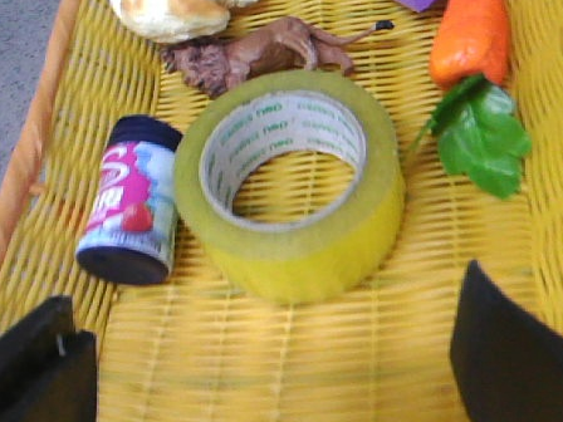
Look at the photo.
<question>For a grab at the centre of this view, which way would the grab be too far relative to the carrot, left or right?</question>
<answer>Left.</answer>
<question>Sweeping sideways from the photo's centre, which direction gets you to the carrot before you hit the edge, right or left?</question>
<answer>Right.</answer>
